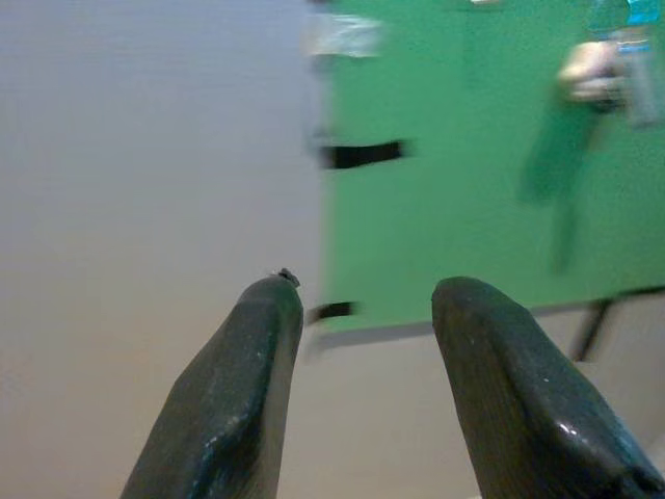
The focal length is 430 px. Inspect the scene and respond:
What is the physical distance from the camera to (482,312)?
0.248ft

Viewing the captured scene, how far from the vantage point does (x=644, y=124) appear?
0.249 metres

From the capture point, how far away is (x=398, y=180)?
29.1 centimetres

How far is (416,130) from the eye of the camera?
272 mm

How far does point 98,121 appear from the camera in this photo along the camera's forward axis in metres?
0.238

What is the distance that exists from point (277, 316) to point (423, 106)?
22.6 centimetres

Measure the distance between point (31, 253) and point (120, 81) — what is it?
0.134 m

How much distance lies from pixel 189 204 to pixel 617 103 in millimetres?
280

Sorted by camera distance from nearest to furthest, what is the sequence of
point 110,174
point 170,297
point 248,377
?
1. point 248,377
2. point 110,174
3. point 170,297

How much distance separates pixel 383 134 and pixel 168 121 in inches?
5.17

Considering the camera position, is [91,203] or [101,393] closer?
[91,203]

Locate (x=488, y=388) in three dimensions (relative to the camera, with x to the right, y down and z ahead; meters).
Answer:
(0.025, 0.022, 0.068)

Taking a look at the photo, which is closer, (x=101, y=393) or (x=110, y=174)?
(x=110, y=174)

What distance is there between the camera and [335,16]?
0.746 feet

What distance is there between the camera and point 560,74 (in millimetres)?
265

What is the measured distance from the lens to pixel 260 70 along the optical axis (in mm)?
237

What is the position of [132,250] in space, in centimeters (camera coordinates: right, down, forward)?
(-13.8, -0.2, 28.8)

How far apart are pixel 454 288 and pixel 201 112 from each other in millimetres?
207

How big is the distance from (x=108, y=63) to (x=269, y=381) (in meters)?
0.229

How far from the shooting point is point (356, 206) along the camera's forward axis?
29.7 cm

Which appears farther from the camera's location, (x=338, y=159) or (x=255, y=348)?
(x=338, y=159)

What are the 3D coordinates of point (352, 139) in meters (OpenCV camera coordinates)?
(0.013, -0.072, 0.269)

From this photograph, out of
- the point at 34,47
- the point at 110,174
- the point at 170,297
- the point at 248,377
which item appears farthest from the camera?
the point at 170,297
